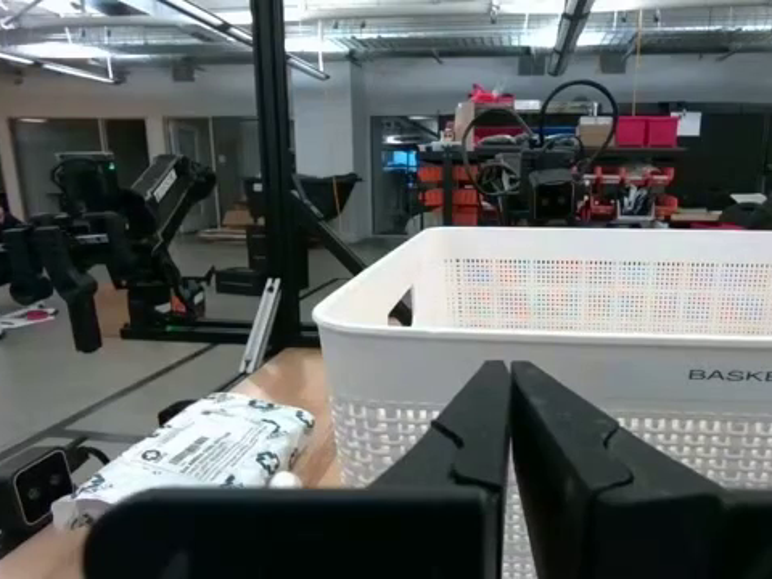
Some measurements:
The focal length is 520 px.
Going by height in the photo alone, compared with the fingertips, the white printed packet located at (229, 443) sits lower.
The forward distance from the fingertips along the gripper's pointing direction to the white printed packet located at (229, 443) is 0.258m.
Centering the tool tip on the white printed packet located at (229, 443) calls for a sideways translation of 0.196m left.
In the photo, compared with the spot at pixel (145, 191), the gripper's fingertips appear lower.
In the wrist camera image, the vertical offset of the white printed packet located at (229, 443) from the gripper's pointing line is 0.208m down.
